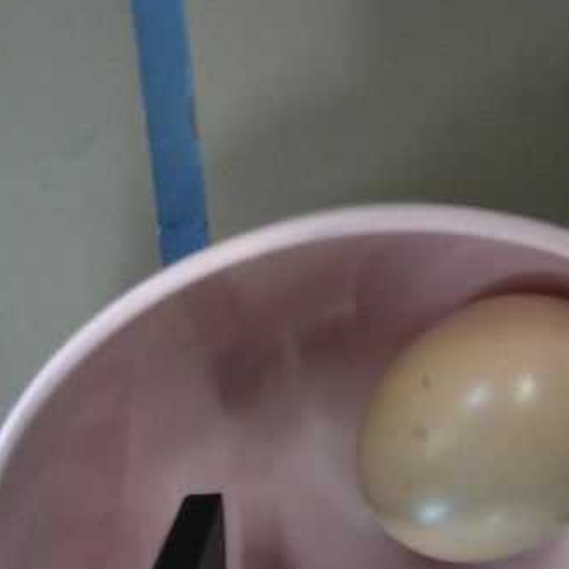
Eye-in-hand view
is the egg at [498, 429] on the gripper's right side Yes
